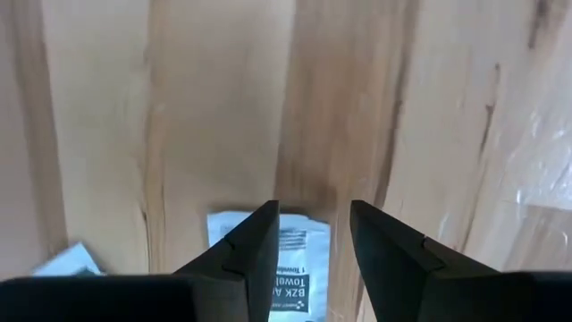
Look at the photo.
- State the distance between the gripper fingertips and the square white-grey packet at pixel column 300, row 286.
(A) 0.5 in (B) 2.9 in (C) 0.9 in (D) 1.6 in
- D
